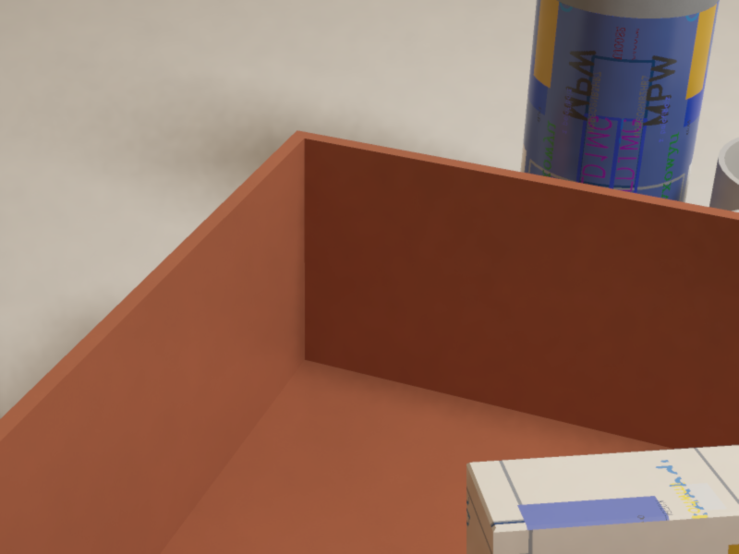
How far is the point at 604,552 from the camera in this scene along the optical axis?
331 mm

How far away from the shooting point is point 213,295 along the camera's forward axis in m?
0.512

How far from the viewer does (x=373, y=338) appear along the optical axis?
60.8 cm

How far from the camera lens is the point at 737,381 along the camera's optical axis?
1.805ft

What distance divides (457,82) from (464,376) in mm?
380

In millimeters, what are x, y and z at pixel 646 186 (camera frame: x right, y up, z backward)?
(138, 45, -653)

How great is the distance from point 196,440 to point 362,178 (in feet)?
0.440

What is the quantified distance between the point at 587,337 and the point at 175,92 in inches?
17.17

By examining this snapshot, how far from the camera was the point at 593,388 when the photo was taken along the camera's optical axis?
57.8 cm

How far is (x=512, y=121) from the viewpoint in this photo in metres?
0.878

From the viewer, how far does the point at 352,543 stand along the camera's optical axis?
1.712ft

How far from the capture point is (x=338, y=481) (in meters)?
0.554

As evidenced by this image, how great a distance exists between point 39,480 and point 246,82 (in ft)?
1.800

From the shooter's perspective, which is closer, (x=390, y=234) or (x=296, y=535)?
(x=296, y=535)

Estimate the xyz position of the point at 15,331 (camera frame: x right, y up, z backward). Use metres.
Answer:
(-0.175, -0.027, -0.649)

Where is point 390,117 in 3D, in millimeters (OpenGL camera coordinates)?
(14, 107, -878)

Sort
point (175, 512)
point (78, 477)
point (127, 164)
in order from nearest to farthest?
point (78, 477) < point (175, 512) < point (127, 164)

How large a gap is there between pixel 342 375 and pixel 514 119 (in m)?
0.322

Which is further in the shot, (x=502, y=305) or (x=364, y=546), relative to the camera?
(x=502, y=305)

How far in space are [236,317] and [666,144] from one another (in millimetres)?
242

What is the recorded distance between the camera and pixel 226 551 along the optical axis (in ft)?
1.693

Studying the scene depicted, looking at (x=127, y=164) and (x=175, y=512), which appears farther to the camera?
(x=127, y=164)

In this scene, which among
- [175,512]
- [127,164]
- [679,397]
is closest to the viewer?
[175,512]
